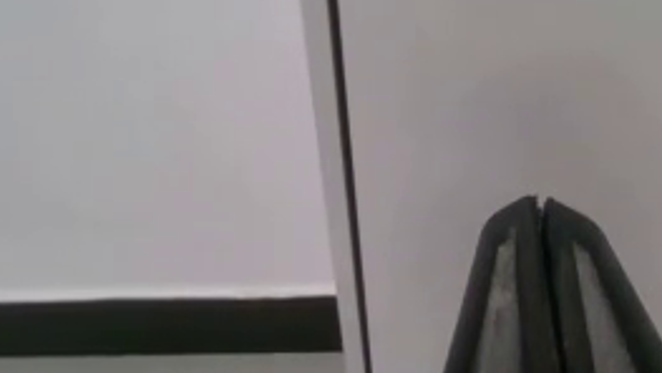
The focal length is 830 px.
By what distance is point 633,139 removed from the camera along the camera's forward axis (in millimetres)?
286

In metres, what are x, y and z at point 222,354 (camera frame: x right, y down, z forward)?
(-0.093, 0.150, 0.748)

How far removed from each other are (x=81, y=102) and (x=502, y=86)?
1.347ft

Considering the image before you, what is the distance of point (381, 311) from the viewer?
0.343 meters

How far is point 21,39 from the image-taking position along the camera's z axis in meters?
0.592

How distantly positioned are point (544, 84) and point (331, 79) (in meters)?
0.071

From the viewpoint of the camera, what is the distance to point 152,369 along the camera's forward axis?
74.9 cm

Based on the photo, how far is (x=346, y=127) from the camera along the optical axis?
28.8cm

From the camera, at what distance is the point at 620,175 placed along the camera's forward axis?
0.971 ft

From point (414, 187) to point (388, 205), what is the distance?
0.040ft

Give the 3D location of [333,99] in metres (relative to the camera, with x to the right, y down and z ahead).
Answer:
(0.002, -0.028, 0.277)

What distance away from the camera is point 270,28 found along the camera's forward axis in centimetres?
56.7

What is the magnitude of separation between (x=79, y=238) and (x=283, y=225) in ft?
0.534

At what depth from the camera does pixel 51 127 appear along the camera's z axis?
634mm

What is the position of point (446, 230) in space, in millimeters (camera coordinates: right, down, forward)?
(45, 17, 314)

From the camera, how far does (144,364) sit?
75.3 centimetres
